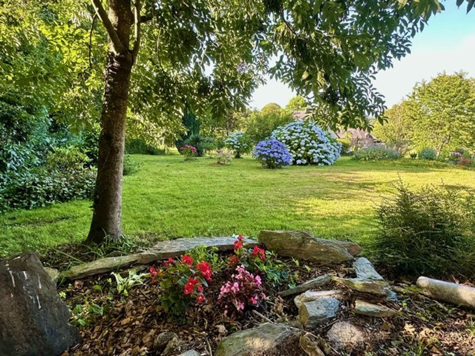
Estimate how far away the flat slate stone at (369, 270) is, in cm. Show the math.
Endpoints: (353, 262), (384, 280)
Real span ≈ 26.6 cm
Span in pixels = √((384 - 353)² + (280 - 262)²) = 36 px
Focal length ≈ 280 px
Depth = focal length · real span / span in pixels = 280 · 26.6 / 36 = 206.9 cm
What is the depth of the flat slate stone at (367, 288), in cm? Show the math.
Endpoints: (332, 276), (395, 293)
Real span ≈ 39.7 cm
Span in pixels = √((395 - 332)² + (293 - 276)²) = 65 px
Depth = focal length · real span / span in pixels = 280 · 39.7 / 65 = 171.0 cm
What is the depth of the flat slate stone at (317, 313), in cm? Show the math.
Endpoints: (298, 318), (339, 306)
Real span ≈ 22.2 cm
Span in pixels = √((339 - 298)² + (318 - 306)²) = 43 px
Depth = focal length · real span / span in pixels = 280 · 22.2 / 43 = 144.6 cm
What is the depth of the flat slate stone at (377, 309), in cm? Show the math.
Endpoints: (354, 306), (395, 315)
Real span ≈ 22.6 cm
Span in pixels = √((395 - 354)² + (315 - 306)²) = 42 px
Depth = focal length · real span / span in pixels = 280 · 22.6 / 42 = 150.7 cm
